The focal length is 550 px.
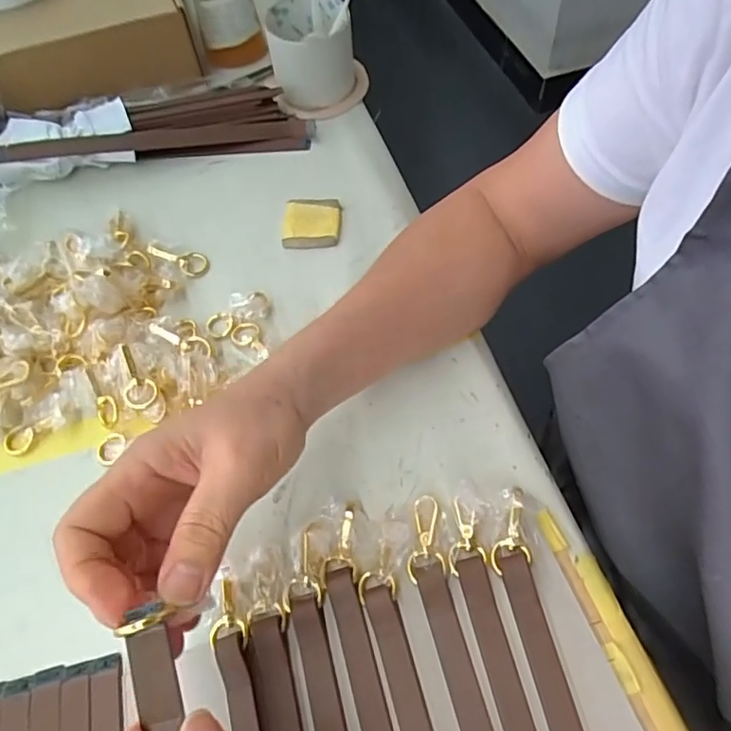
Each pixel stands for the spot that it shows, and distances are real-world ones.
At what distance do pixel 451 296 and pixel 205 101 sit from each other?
1.120 feet

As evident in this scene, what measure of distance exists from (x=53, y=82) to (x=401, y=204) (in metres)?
0.356

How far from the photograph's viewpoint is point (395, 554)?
0.313 metres

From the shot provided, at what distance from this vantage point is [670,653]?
364mm

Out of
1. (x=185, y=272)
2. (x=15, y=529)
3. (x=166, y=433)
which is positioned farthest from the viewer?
(x=185, y=272)

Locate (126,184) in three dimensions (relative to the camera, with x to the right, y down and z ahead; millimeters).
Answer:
(-227, -172, 529)

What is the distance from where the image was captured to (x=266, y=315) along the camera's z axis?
419 millimetres

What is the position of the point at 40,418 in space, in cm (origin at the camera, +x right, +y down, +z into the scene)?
(-22.3, 3.7, 38.4)

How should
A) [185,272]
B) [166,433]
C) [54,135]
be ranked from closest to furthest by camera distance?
[166,433]
[185,272]
[54,135]

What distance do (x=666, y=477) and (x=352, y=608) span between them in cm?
17.8

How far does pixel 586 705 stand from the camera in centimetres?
27.8

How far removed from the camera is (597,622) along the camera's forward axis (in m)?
0.295

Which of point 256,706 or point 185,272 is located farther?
point 185,272

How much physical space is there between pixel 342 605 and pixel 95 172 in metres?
0.451

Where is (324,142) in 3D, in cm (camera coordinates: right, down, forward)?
(-3.9, -21.3, 53.0)

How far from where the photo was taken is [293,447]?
0.270 metres

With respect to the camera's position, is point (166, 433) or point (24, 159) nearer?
point (166, 433)

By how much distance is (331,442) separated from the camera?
14.42 inches

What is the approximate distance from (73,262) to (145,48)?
0.229m

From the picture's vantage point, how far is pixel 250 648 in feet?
0.988

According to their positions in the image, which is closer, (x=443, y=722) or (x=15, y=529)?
(x=443, y=722)

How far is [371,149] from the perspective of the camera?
526 mm

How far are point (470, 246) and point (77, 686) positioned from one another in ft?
1.125
